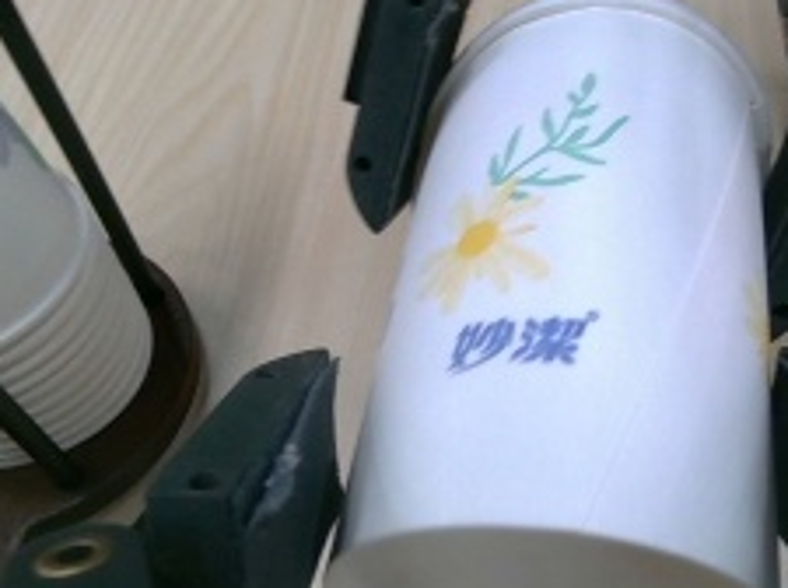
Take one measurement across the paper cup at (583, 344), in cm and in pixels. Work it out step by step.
Physical size ≈ 4.1 cm
Edge pixels: (386, 344), (768, 344)
Size in the image = 768 − 386 = 382 px
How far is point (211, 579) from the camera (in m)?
0.067
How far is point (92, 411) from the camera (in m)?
0.212
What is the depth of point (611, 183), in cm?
8.0
